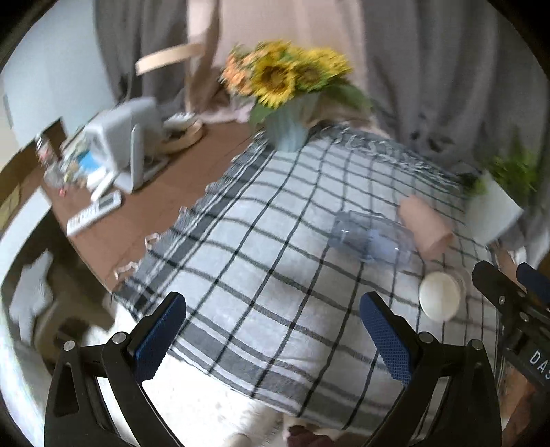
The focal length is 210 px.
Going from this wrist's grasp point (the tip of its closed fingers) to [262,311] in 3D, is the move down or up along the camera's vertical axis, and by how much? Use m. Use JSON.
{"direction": "down", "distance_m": 0.064}

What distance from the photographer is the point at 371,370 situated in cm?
20.1

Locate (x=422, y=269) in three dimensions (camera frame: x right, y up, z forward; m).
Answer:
(0.256, -0.061, 0.292)

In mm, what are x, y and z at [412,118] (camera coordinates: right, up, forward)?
(358, 293, 393)

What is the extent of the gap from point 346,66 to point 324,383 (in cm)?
55.4

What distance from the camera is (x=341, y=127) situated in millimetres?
514

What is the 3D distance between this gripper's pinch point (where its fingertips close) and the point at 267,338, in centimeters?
13.8

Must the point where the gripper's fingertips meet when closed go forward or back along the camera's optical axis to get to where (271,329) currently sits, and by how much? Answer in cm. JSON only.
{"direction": "forward", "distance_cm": 11.0}

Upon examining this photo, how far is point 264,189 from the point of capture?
0.395 m

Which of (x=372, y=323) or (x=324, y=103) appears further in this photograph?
(x=324, y=103)

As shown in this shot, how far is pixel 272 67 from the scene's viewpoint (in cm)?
28.9

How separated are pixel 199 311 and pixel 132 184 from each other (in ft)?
1.048

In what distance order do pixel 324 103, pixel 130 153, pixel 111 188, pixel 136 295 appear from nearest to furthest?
pixel 136 295 < pixel 130 153 < pixel 111 188 < pixel 324 103

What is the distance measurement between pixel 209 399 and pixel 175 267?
0.690 meters

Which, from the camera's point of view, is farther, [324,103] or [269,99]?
[324,103]

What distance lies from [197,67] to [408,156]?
2.282 ft

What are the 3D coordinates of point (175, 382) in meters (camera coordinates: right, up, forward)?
(-0.402, -0.615, 0.638)

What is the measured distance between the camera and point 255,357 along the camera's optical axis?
0.217m

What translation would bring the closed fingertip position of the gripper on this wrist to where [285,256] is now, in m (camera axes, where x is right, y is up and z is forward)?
(0.019, 0.001, 0.178)

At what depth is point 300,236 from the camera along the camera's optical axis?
1.088 feet

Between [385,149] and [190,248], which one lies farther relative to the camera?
[385,149]

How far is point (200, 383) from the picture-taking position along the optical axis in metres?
0.651

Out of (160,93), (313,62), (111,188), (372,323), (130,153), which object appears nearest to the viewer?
(372,323)

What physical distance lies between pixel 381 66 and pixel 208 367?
697 millimetres

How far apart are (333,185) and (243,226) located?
20.8 centimetres

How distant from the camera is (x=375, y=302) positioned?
0.300 feet

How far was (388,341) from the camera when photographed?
0.235ft
